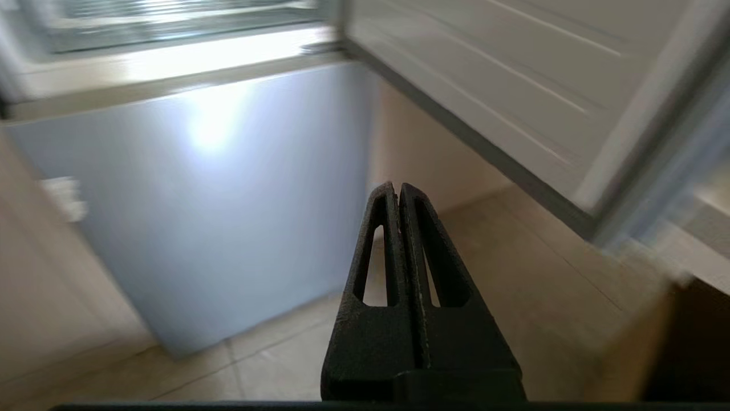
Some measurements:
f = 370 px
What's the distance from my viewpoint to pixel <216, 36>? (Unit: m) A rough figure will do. 0.63 m
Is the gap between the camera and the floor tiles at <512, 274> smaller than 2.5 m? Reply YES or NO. YES
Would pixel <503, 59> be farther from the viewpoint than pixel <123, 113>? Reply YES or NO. NO
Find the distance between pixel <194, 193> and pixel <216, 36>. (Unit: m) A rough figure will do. 0.29 m
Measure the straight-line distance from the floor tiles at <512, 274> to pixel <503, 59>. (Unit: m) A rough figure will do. 1.13 m
